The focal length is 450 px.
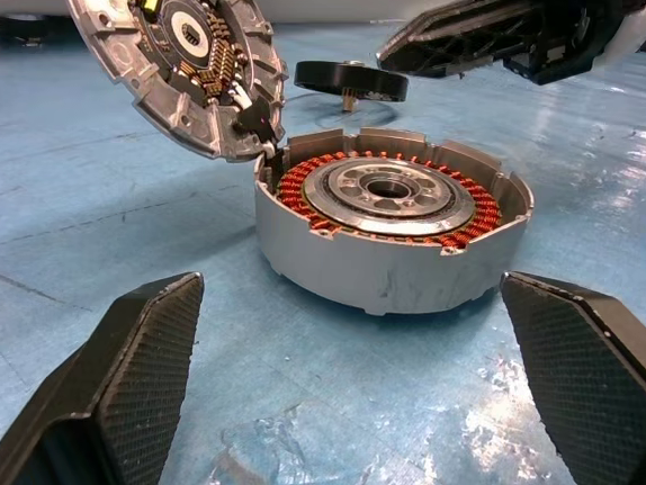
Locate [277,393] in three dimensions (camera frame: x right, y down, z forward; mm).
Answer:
(-12, 40, 115)

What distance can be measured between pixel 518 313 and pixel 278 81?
0.421 feet

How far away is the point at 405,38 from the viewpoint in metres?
0.209

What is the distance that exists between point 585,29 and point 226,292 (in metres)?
0.194

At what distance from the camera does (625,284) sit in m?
0.171

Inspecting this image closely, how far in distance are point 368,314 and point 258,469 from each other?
63mm

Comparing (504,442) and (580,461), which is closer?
(580,461)

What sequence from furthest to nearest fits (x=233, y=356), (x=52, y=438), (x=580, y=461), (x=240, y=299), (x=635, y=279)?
(x=635, y=279)
(x=240, y=299)
(x=233, y=356)
(x=580, y=461)
(x=52, y=438)

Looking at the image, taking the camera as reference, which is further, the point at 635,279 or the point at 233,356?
the point at 635,279

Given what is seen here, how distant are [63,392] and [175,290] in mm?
31

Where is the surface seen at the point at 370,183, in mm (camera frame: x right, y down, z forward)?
(18, -22, 168)

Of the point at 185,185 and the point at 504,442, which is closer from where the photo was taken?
the point at 504,442

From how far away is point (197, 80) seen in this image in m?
0.150

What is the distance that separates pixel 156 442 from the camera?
0.246 feet

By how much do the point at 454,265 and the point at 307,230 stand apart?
0.139 feet

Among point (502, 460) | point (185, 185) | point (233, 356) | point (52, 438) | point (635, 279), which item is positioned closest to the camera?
point (52, 438)

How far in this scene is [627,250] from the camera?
0.632ft

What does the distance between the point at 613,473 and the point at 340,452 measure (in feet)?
0.185

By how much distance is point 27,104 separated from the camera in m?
0.299

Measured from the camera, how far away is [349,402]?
0.115 meters

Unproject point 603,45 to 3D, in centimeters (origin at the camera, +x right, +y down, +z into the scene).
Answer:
(12.6, -8.9, 20.0)

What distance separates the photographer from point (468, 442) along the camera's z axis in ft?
0.354

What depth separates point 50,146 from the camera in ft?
0.783
